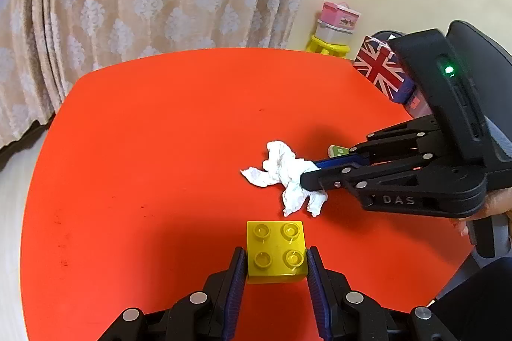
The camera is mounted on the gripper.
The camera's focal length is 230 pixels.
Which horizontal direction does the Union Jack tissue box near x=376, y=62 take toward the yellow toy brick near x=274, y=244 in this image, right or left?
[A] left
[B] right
A
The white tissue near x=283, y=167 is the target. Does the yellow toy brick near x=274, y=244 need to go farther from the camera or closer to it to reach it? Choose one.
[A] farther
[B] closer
A
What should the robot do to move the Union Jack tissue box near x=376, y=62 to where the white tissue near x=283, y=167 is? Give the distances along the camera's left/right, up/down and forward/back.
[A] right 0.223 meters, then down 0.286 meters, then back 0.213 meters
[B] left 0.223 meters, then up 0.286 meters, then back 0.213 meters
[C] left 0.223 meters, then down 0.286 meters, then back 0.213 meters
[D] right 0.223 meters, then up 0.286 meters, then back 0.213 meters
C
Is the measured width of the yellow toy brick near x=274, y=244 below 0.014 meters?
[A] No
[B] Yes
A
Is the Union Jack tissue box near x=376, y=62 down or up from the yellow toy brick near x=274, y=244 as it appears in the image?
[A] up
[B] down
A
